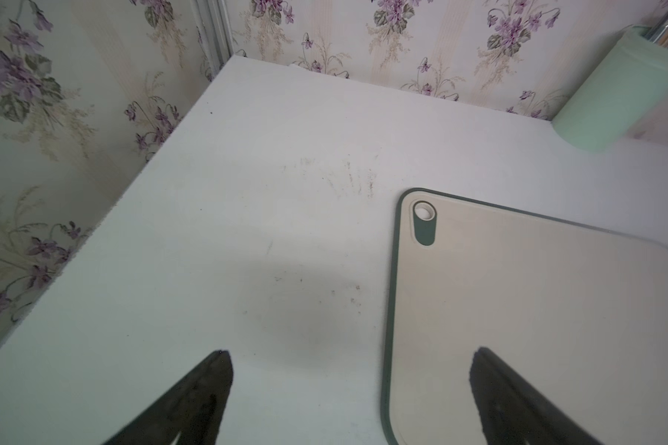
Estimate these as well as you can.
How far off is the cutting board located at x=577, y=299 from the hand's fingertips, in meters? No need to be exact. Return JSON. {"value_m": 0.33}
